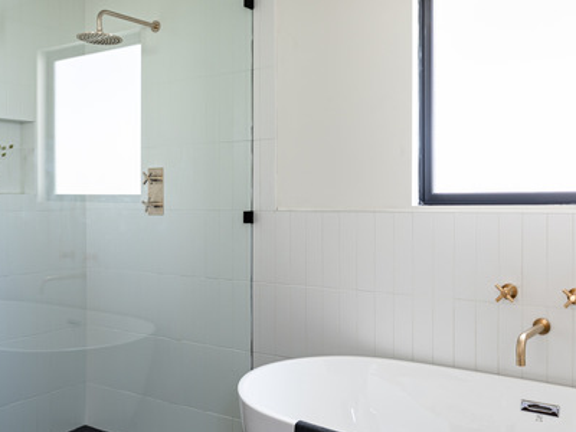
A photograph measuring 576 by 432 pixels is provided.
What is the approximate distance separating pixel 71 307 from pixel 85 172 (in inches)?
19.1

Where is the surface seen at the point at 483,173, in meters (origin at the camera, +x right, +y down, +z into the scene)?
(0.80, -0.18, 2.68)

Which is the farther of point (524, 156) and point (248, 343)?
point (248, 343)

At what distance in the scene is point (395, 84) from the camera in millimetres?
2718

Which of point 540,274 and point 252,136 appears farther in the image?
point 252,136

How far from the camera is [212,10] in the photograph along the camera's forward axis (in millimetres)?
2847

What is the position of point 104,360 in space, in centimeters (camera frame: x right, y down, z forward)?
(-69, 54, 238)

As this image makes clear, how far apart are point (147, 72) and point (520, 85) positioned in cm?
148

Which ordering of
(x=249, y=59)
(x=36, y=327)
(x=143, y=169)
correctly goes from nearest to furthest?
(x=36, y=327) < (x=143, y=169) < (x=249, y=59)

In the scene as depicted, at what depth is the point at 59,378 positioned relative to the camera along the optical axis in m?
2.21

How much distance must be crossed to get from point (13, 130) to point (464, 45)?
1.82 meters

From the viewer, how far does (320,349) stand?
9.63 feet

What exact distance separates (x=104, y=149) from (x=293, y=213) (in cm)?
101

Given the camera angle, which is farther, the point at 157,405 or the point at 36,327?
the point at 157,405

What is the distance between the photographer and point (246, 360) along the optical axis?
10.2 feet

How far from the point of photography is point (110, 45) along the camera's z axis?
2322 mm

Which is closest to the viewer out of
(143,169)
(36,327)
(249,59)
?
(36,327)

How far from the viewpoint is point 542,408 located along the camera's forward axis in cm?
228

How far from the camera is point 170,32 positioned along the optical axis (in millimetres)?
2606

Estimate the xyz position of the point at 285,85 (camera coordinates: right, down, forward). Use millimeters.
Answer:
(-13, -622, 3025)

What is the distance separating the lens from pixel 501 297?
2467 mm

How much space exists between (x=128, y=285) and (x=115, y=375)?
0.34 meters

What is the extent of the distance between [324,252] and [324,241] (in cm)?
5
